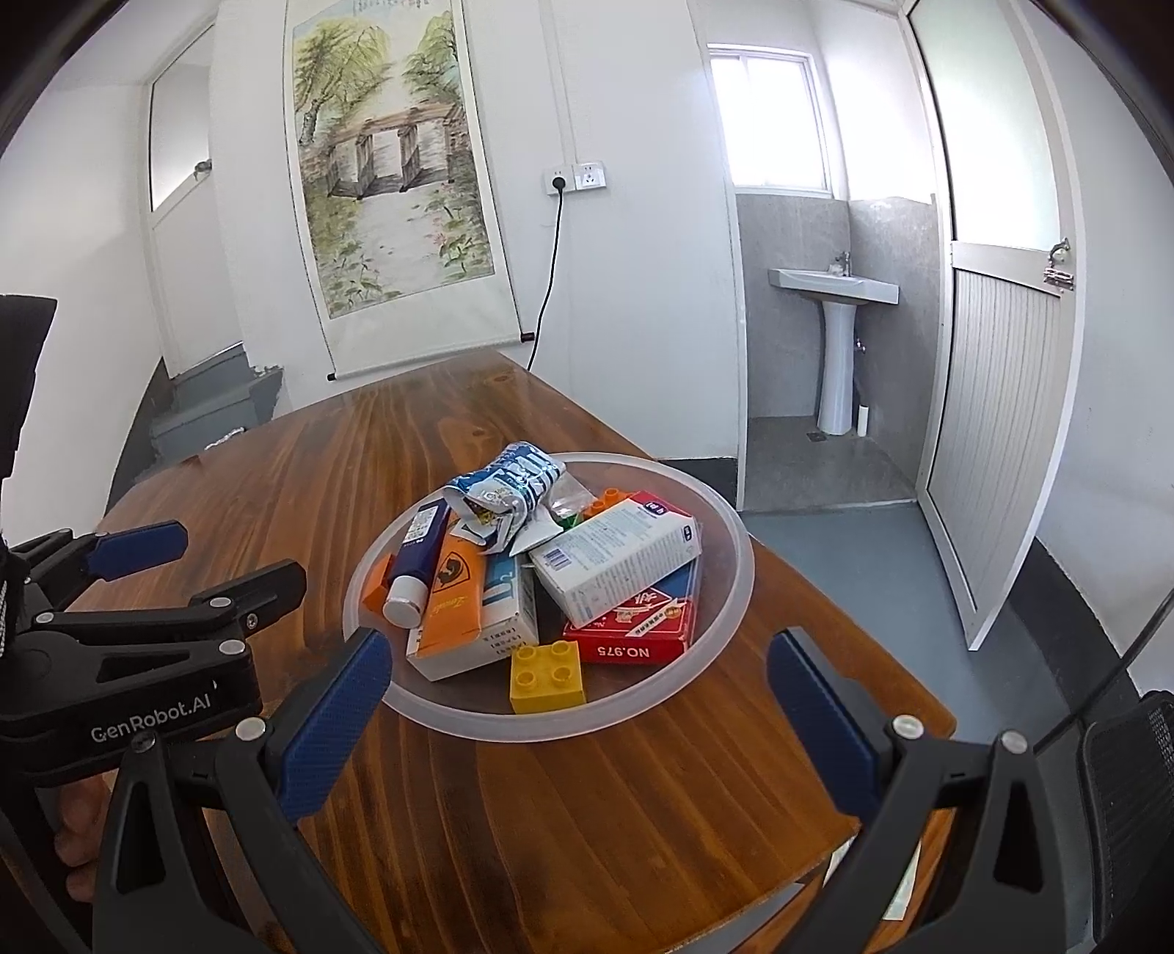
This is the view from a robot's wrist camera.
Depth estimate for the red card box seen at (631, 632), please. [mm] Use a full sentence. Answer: The red card box seen at (631, 632) is at a depth of 199 mm.
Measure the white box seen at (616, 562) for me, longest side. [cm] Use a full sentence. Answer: The estimate for the length of the white box seen at (616, 562) is 7.8 cm.
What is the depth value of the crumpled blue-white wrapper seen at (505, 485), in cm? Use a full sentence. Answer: The camera sees the crumpled blue-white wrapper seen at (505, 485) at a depth of 23.2 cm.
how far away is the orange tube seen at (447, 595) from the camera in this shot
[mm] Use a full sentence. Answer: Along the camera's viewing axis, the orange tube seen at (447, 595) is 204 mm out.
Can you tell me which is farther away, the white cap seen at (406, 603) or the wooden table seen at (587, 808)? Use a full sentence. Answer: Of the white cap seen at (406, 603) and the wooden table seen at (587, 808), the more remote from the camera is the white cap.
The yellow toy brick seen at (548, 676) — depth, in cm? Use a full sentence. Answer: From where the picture was taken, the yellow toy brick seen at (548, 676) is about 18.6 cm away.
